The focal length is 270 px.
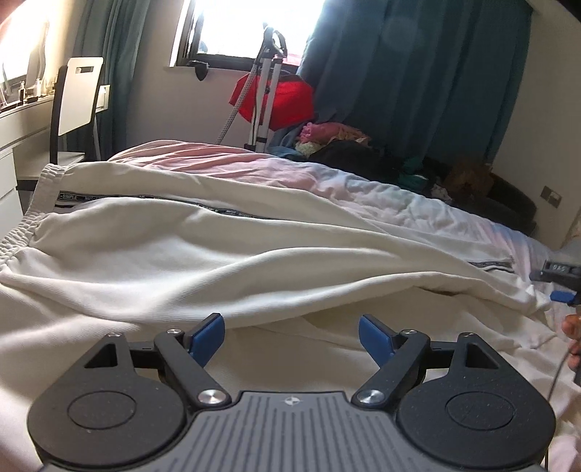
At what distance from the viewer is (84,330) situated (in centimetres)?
14.1

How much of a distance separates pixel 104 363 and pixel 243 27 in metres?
1.922

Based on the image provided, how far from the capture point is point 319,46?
1.223m

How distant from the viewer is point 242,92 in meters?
1.045

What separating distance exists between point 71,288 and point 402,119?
183.7 centimetres

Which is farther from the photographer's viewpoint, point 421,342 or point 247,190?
point 247,190

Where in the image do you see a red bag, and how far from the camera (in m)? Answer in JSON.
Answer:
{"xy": [287, 101], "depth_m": 1.163}

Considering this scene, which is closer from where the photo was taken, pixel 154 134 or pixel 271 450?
pixel 271 450

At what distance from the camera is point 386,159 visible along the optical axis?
117.5 centimetres

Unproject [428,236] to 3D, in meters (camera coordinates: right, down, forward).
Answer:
(0.287, -0.034, 0.529)

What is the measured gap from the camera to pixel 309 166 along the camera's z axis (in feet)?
2.008

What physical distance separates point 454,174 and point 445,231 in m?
1.368

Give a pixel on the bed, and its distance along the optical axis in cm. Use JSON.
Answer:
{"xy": [417, 210], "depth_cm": 62.1}

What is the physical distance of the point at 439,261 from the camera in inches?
13.89

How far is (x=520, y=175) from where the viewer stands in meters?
1.431

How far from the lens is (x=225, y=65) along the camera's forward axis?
1351mm

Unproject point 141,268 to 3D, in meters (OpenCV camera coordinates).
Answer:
(-0.150, 0.016, 0.239)

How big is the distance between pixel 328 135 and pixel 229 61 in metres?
0.803

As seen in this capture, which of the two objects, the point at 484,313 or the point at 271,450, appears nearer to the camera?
the point at 271,450

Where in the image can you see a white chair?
(77, 94)
